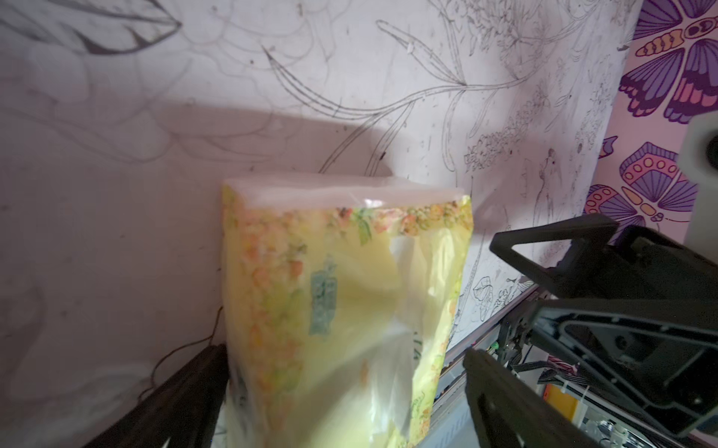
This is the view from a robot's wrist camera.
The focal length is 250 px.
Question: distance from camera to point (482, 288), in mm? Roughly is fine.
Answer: approx. 256 mm

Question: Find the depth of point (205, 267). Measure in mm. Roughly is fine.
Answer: approx. 89 mm

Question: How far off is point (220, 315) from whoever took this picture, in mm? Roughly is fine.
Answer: approx. 96 mm

